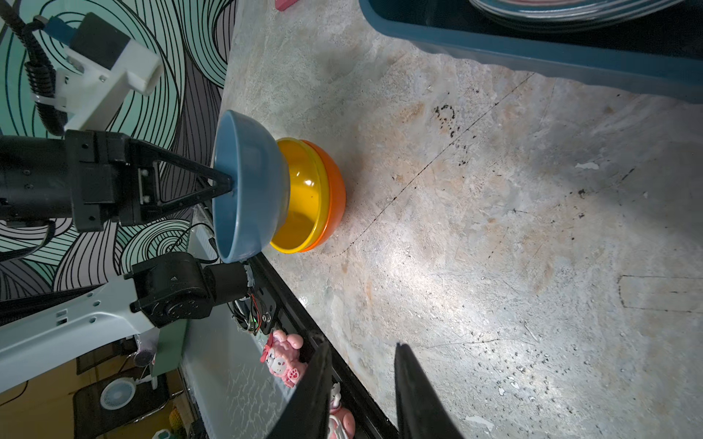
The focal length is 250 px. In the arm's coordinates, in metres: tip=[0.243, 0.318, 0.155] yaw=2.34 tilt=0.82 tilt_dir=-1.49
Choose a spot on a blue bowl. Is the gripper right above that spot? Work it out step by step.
Blue bowl: pixel (247, 182)
Spot straight below the gripper: (358, 356)
Error right in the picture ≈ -0.116 m
Error up in the picture ≈ 0.076 m
Picture right, in the arm's axes = (cos(yaw), sin(yaw)) = (cos(2.34), sin(2.34)) = (-0.696, 0.718)
Picture up, in the arm's axes = (-sin(yaw), cos(yaw)) = (-0.718, -0.696)
Move = error right × picture right + error up × picture up = -0.116 × (-0.696, 0.718) + 0.076 × (-0.718, -0.696) = (0.026, -0.136) m
Target = tip + move = (0.243, 0.318) + (0.026, -0.136) = (0.269, 0.182) m
Distance to move = √(0.026² + (-0.136)²) = 0.138 m
Lined up (within 0.02 m)? 0.138 ≥ 0.02, so no
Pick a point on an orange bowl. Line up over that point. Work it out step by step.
Orange bowl: pixel (334, 198)
Spot straight below the gripper: (358, 356)
Error right in the picture ≈ -0.111 m
Error up in the picture ≈ 0.070 m
Picture right, in the arm's axes = (cos(yaw), sin(yaw)) = (cos(2.34), sin(2.34)) = (-0.696, 0.718)
Picture up, in the arm's axes = (-sin(yaw), cos(yaw)) = (-0.718, -0.696)
Move = error right × picture right + error up × picture up = -0.111 × (-0.696, 0.718) + 0.070 × (-0.718, -0.696) = (0.027, -0.128) m
Target = tip + move = (0.243, 0.318) + (0.027, -0.128) = (0.270, 0.190) m
Distance to move = √(0.027² + (-0.128)²) = 0.131 m
Lined up before the move (within 0.02 m)? 0.131 ≥ 0.02, so no
